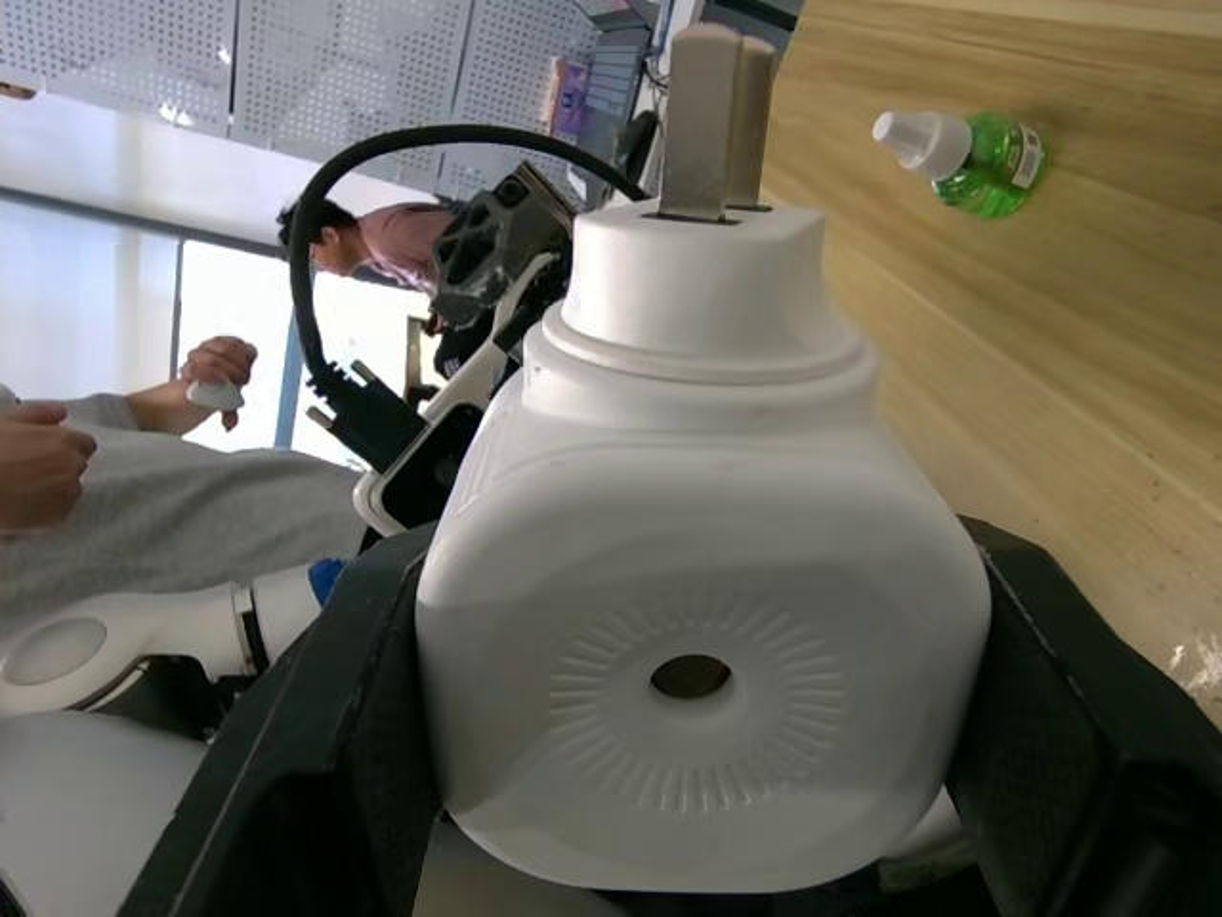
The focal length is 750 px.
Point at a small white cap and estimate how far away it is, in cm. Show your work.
Location: (930, 142)
Edge pixels: (888, 147), (970, 147)
Size in the image = 970 - 888 = 82 px
Physical size ≈ 3.7 cm
Distance = focal length · physical size / size in the image = 750 · 3.7 / 82 = 33.8 cm
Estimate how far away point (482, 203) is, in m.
0.225
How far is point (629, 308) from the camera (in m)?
0.068
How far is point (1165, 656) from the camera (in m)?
0.264
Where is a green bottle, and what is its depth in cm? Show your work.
Location: (982, 161)
Edge pixels: (902, 165), (1043, 165)
Size in the image = 1043 - 902 = 141 px
Physical size ≈ 6.4 cm
Distance = focal length · physical size / size in the image = 750 · 6.4 / 141 = 34.0 cm
